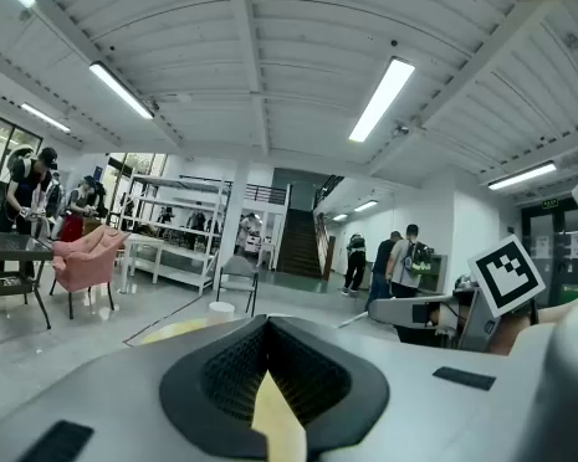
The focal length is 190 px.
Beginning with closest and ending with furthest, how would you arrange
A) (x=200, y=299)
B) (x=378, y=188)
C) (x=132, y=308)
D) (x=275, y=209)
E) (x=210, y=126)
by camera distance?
(x=132, y=308), (x=200, y=299), (x=210, y=126), (x=378, y=188), (x=275, y=209)

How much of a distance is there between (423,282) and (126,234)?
4.508 metres

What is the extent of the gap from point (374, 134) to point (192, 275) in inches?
160.27

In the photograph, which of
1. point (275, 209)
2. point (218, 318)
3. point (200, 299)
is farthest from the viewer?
point (275, 209)

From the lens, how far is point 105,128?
2800mm

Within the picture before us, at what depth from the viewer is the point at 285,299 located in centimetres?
361.9

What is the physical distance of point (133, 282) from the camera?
2392mm

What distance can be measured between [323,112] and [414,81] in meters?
1.251

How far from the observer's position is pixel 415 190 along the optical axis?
12.910ft

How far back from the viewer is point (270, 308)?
2988 mm

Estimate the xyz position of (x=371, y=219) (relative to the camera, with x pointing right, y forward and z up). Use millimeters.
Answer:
(2578, 5731, 364)

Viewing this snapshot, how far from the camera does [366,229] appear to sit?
591.7 cm

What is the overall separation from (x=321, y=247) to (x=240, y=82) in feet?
14.391

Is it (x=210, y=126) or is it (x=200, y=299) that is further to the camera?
(x=210, y=126)

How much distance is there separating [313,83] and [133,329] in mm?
3344

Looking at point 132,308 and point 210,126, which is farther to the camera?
point 210,126

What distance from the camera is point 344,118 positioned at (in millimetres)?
2484

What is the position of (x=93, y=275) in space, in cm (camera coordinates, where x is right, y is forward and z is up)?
(-192.3, 126.4, -45.7)

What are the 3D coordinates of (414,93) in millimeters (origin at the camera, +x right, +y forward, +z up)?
(1517, 1723, 1584)

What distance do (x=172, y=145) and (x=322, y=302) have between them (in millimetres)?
4910

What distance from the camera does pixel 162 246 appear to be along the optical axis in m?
2.792

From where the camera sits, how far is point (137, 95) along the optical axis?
6.393 feet

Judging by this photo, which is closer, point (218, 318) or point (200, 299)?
point (218, 318)
